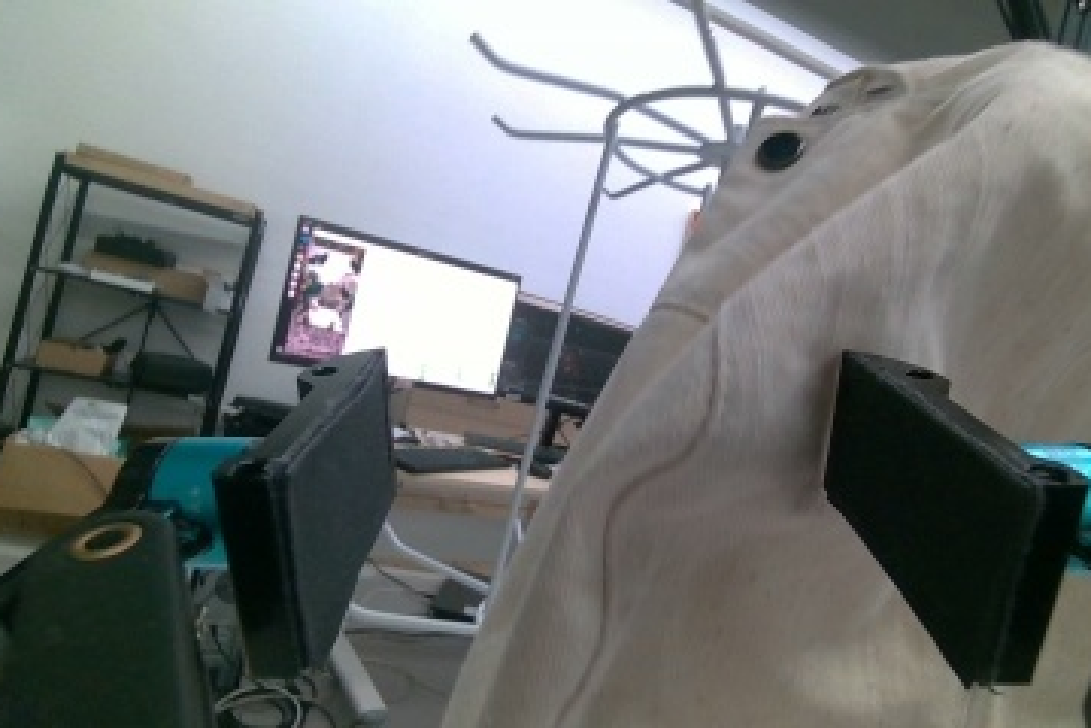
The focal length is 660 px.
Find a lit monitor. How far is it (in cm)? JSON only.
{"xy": [395, 313], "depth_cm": 173.7}
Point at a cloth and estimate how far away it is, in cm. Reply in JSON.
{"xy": [880, 304], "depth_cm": 11.1}
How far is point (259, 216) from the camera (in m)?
2.721
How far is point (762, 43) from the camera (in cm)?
352.3
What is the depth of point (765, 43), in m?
3.520
